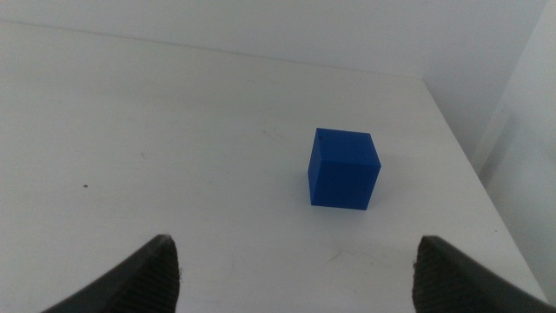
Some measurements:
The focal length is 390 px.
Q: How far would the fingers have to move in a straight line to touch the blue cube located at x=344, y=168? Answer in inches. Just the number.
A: 8.6
